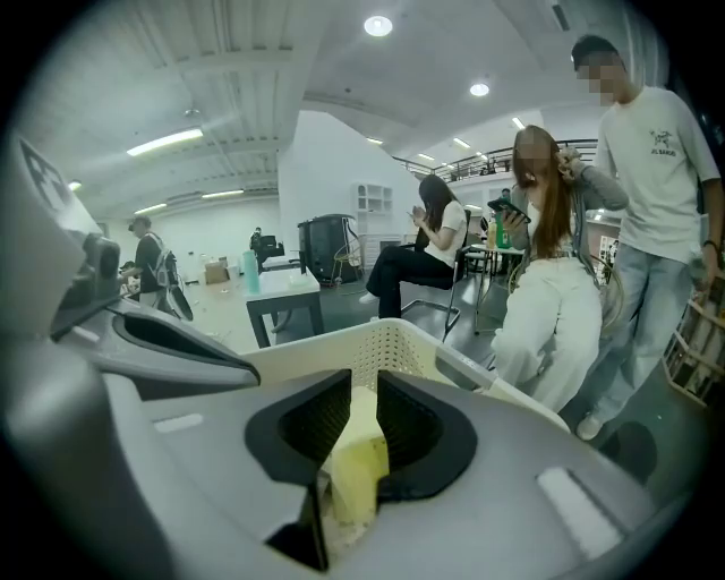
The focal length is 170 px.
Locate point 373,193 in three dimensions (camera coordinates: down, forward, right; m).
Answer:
(-2.145, 3.600, 0.168)

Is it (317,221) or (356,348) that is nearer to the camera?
(356,348)

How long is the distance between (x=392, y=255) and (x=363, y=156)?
136.93 inches

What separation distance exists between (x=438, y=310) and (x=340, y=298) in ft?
3.749

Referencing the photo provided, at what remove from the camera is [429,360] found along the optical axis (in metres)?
0.200

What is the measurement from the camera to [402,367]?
24.3 cm

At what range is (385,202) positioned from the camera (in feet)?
12.571

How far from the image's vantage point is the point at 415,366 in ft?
0.731

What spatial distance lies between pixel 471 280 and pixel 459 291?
2.543 feet

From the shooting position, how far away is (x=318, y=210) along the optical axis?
3117 mm

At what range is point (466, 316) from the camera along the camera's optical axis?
1.506 meters

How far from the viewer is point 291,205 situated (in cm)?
246.3

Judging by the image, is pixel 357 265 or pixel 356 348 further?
pixel 357 265

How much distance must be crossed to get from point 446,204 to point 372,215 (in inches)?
114.52

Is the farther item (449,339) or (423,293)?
(423,293)

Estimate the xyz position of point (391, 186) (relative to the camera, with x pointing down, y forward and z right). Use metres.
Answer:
(-2.496, 3.842, 0.629)

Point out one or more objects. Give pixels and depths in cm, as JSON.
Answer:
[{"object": "table", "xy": [283, 300], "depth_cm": 85.7}]

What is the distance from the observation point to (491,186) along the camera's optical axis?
4.080 meters
